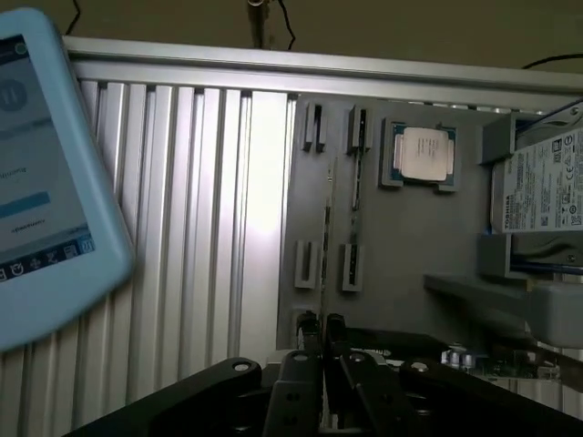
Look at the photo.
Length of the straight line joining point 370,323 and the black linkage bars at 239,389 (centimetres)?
~20.9 centimetres.
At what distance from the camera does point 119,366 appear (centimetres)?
~28.3 centimetres.
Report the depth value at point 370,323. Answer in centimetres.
~28.7 centimetres.
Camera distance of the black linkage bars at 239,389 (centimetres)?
~9.6 centimetres.
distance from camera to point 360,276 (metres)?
~0.271 metres.
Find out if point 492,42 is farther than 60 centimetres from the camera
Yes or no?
Yes.
